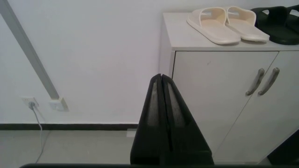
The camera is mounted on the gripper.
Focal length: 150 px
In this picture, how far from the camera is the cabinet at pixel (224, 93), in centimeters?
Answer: The camera is 48.0 centimeters from the cabinet at pixel (224, 93).
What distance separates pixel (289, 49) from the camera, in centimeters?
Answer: Around 39.0 centimeters.
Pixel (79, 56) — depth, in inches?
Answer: It's 28.7 inches away.
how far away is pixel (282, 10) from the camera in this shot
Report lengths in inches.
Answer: I'd estimate 17.4 inches.
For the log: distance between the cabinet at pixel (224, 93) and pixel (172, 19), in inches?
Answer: Around 12.1 inches.
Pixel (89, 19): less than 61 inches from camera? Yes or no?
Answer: Yes
